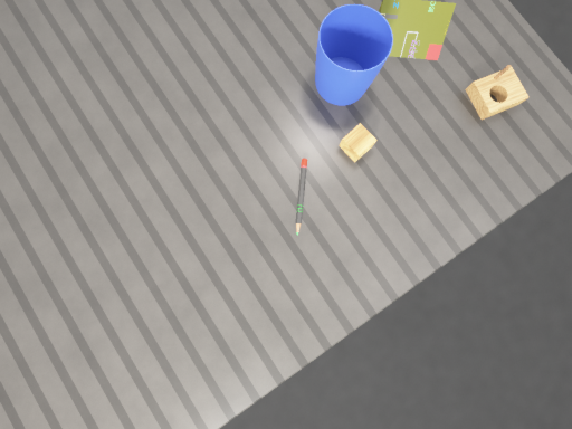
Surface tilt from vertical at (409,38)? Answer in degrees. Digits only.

42

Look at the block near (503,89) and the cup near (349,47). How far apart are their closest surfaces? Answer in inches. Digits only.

5.7

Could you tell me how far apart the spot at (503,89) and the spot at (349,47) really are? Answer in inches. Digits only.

9.0

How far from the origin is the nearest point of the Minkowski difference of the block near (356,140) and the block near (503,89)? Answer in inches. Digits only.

6.6

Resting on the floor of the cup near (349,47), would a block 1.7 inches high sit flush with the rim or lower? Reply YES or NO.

YES

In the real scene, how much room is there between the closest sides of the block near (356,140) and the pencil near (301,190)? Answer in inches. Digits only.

2.0

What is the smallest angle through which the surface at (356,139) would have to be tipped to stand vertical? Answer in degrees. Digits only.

90

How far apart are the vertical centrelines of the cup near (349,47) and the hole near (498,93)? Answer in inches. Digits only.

8.7

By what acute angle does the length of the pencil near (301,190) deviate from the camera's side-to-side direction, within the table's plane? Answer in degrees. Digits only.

84

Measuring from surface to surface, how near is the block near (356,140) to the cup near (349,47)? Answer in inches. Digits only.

1.5

